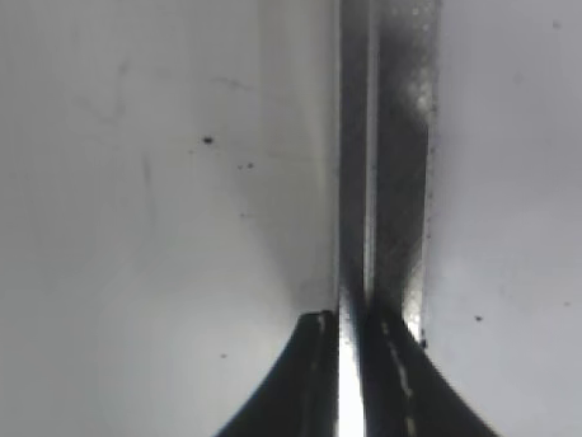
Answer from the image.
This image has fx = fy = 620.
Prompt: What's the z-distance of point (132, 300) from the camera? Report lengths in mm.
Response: The depth is 121 mm.

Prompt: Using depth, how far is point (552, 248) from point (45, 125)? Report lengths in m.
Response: About 0.090 m apart.

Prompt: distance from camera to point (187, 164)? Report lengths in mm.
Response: It's roughly 109 mm from the lens.

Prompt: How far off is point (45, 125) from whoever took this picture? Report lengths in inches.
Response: It's 4.3 in away.

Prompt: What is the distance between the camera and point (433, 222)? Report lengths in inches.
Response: About 4.2 in from the camera.

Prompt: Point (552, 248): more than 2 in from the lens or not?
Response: Yep

